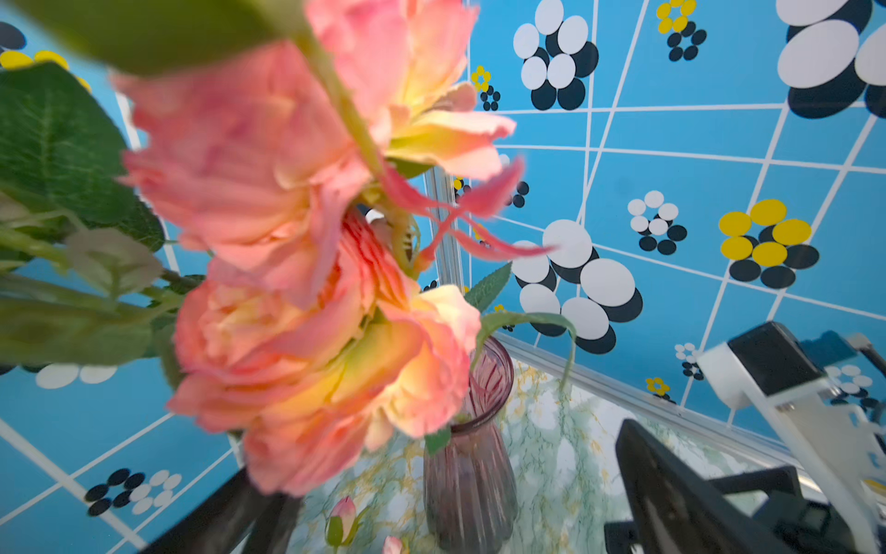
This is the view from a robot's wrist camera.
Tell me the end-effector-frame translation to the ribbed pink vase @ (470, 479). right by 1.2 cm, down by 22.2 cm, forward by 11.4 cm
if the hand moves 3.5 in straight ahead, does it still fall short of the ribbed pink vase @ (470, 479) yes
